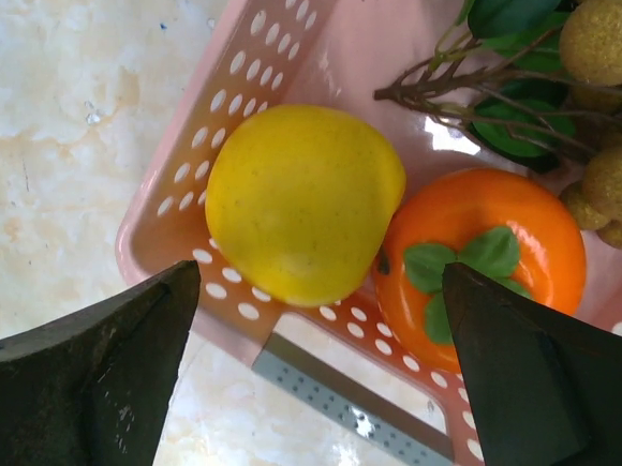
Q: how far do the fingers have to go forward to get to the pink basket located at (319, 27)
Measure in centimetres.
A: About 11.1 centimeters along the axis.
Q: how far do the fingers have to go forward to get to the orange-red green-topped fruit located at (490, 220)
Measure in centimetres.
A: About 1.8 centimeters along the axis.
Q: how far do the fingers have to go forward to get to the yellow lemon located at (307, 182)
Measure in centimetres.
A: About 1.5 centimeters along the axis.
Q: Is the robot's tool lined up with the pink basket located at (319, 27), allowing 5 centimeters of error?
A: Yes
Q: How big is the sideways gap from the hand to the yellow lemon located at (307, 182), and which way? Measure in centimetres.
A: Looks like 0.4 centimeters left.
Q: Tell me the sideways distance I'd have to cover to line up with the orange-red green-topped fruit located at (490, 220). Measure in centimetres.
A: 6.3 centimeters right, approximately.
